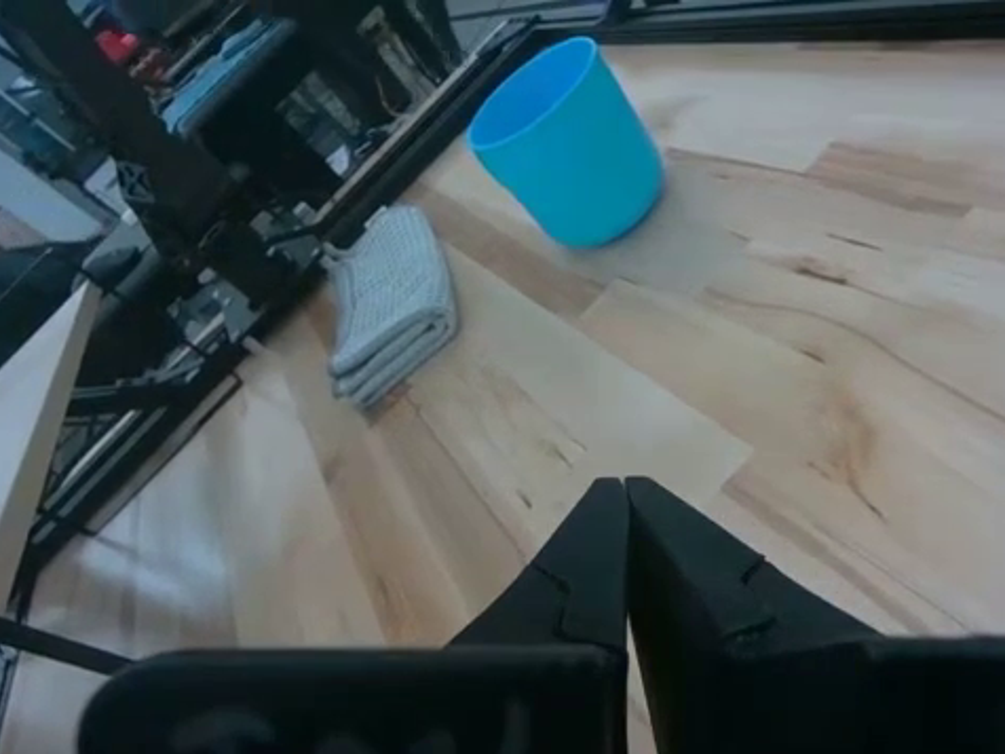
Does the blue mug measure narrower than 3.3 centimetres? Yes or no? No
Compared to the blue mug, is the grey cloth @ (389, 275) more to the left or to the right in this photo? Left
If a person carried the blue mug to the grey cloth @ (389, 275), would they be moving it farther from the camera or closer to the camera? Farther
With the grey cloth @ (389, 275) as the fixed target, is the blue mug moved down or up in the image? Down
